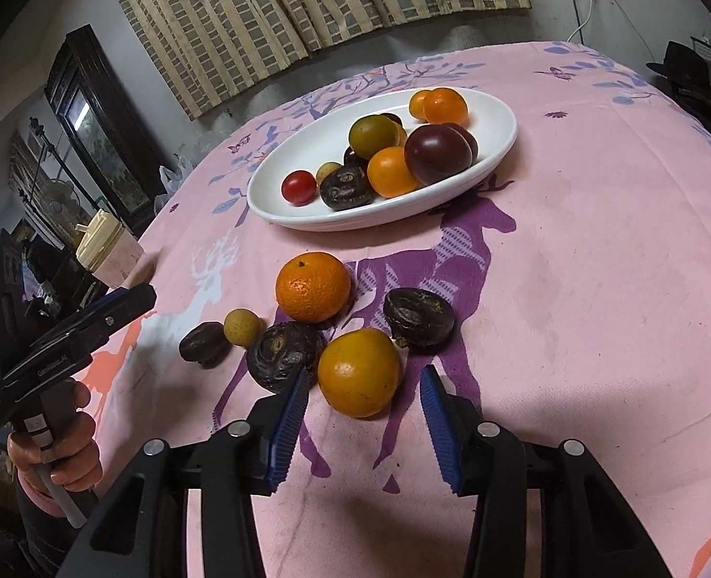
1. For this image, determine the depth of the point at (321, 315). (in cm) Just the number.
16.4
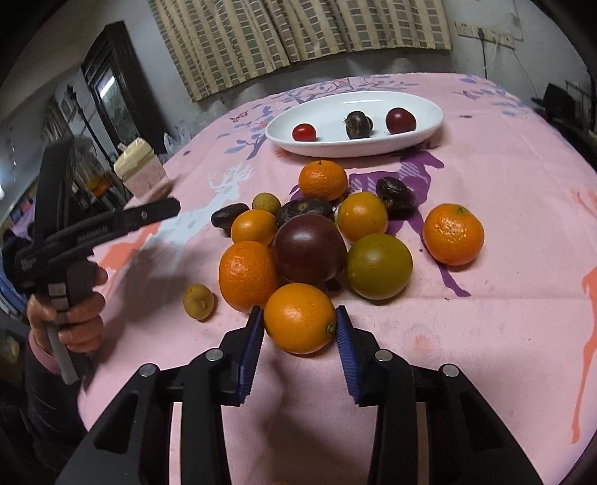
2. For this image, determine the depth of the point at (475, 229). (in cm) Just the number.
10.9
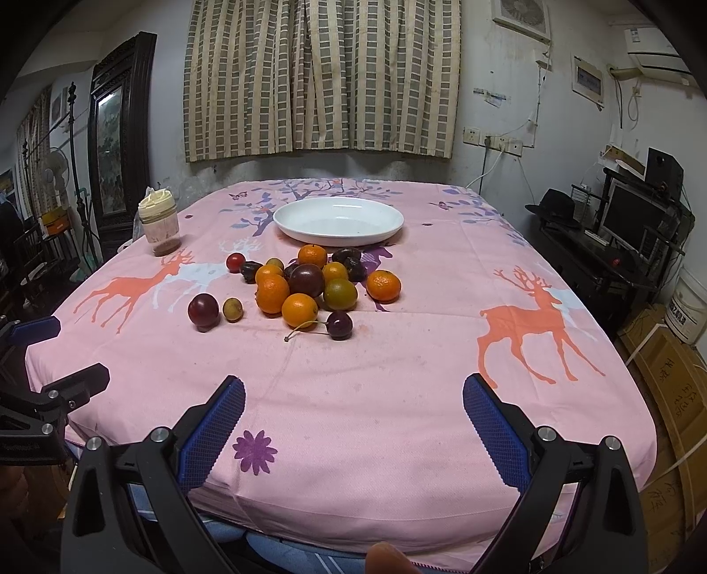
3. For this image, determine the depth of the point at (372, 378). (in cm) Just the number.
23.4
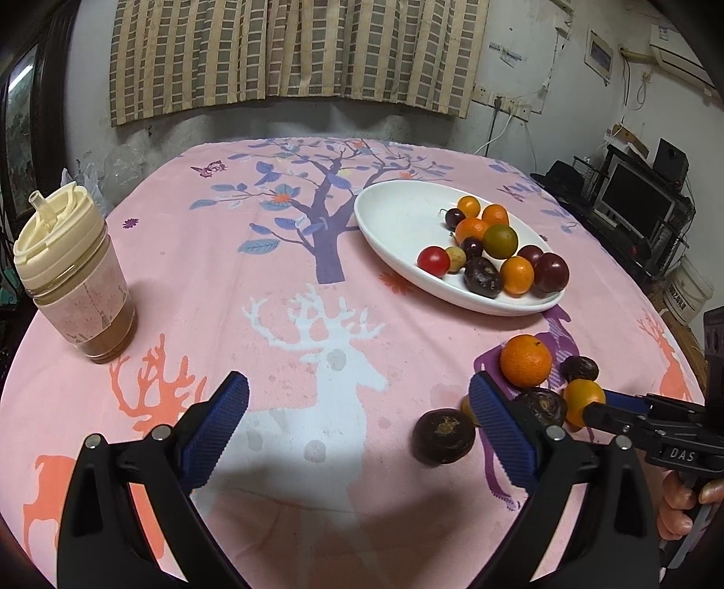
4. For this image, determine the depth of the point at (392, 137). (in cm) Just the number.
101.2
